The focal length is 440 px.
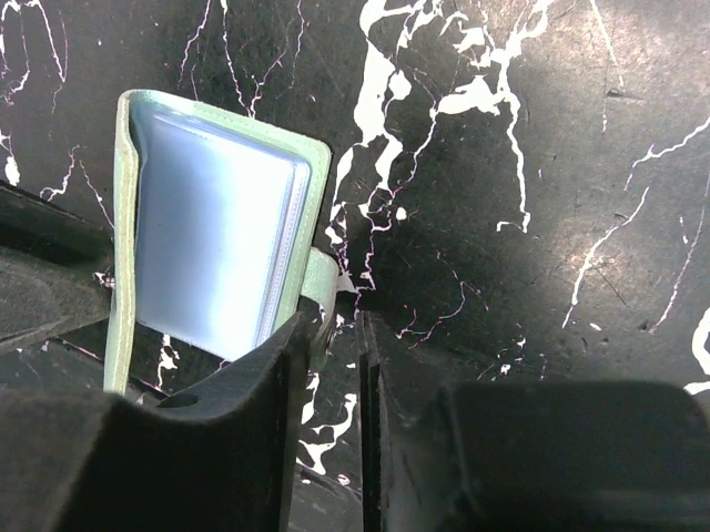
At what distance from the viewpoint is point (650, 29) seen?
0.388 ft

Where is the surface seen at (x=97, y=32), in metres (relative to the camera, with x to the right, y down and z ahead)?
(-0.100, -0.092, 0.167)

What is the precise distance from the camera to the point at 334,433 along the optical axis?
210mm

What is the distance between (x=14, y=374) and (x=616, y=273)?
1.119 ft

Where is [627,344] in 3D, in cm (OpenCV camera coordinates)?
(9.6, 2.6, 15.2)

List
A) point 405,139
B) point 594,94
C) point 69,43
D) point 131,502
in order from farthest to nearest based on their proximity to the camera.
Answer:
point 69,43 > point 405,139 > point 594,94 > point 131,502

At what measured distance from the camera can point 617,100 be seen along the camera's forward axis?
4.98 inches

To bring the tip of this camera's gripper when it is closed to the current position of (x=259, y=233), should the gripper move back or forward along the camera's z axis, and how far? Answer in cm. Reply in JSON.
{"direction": "forward", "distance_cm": 2.1}

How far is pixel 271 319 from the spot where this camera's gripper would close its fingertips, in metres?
0.046

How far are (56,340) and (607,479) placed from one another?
296 millimetres

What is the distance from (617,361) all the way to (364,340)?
0.103 m

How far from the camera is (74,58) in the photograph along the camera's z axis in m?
0.175

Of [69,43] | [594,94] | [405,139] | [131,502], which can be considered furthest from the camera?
[69,43]

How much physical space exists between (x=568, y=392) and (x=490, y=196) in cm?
12.2

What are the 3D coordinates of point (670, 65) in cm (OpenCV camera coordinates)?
(8.8, -5.7, 12.0)

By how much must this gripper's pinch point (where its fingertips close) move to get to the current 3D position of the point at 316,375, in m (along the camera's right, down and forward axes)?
(-0.010, 0.031, 0.050)

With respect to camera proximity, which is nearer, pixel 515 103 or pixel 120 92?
pixel 515 103

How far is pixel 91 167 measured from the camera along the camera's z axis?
0.633 ft

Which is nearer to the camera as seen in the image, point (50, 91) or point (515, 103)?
point (515, 103)

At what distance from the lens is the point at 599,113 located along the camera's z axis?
0.423 ft

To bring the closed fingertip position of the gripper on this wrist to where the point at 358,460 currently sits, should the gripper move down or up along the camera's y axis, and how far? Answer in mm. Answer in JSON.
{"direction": "down", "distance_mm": 76}

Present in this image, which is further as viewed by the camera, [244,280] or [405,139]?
[244,280]

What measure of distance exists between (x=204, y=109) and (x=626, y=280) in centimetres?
16.2

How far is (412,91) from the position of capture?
142 mm

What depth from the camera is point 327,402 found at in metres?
0.203

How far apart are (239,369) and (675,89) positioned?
13.8 centimetres

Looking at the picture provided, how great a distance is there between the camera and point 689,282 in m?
0.139
